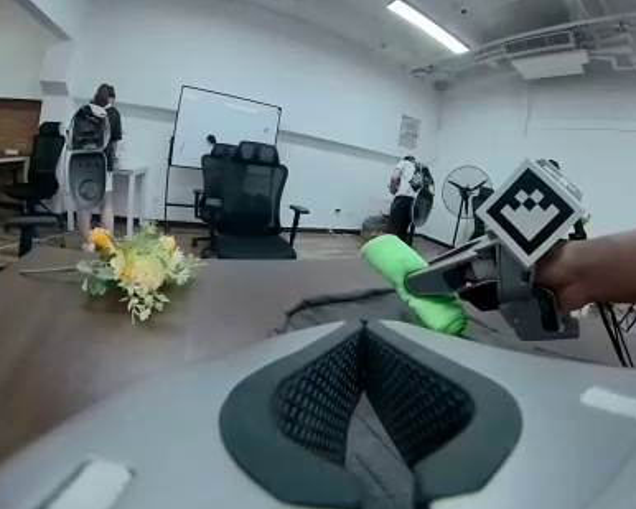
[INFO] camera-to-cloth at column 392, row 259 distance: 29 cm.
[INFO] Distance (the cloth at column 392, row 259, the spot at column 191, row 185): 298 cm.
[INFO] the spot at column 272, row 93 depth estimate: 273 cm.
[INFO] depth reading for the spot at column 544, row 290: 17 cm.
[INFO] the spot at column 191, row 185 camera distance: 271 cm.
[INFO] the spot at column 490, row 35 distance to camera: 199 cm.
